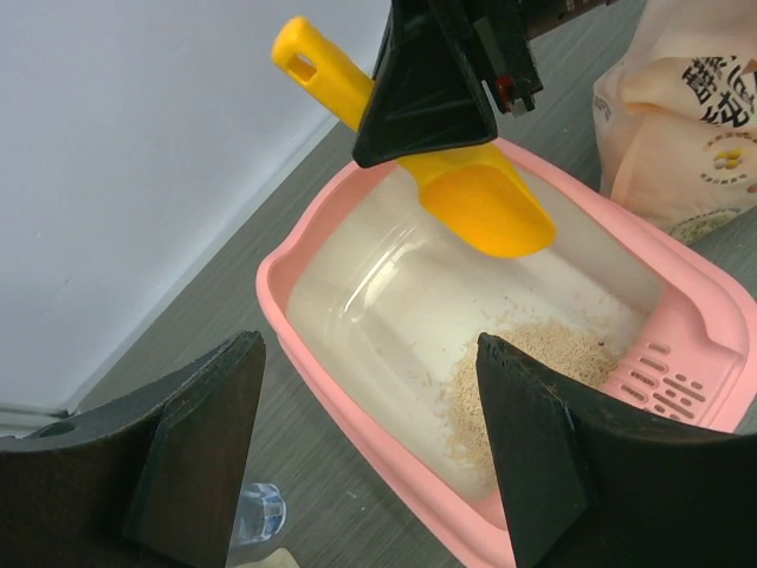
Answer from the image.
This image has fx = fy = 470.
1. To reach where the litter box at (374, 296) sits, must the handle at (303, 53) move closer to the camera or farther from the camera?
A) closer B) farther
B
2. The litter box at (374, 296) doesn't move. Which way, right or left, does the bag at (677, 101) need to travel in the image to reach it?
A) right B) left
B
3. What lateral direction should the gripper take to approach the handle at (303, 53)?
A) left B) right
A
4. Which is it for the bag at (677, 101) to reach the litter box at (374, 296): farther from the camera, or closer to it?
A) closer B) farther
B
